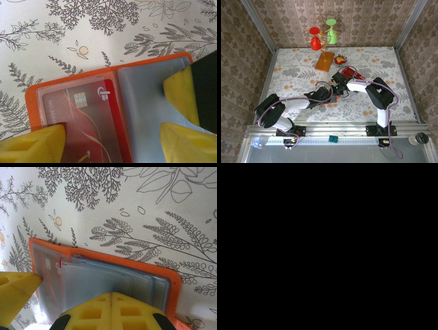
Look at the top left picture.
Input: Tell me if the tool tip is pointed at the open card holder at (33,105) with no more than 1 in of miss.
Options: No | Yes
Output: No
